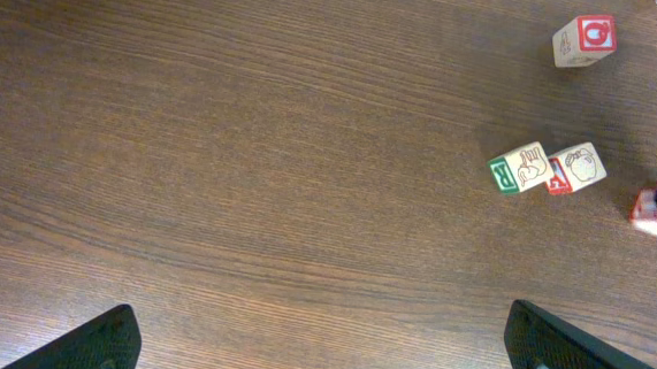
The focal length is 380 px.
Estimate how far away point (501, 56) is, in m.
0.323
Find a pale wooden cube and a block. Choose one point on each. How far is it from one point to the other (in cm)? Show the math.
Pale wooden cube: at (575, 163), depth: about 28.5 cm
Block: at (583, 41), depth: about 29.4 cm
Gap across the image: about 9.9 cm
Depth gap = 29.4 - 28.5 = 0.9 cm
Total distance = sqrt(gap across the image^2 + depth gap^2) = sqrt(9.9^2 + 0.9^2) = 9.9 cm
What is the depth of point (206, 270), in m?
0.299
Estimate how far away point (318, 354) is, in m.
0.296
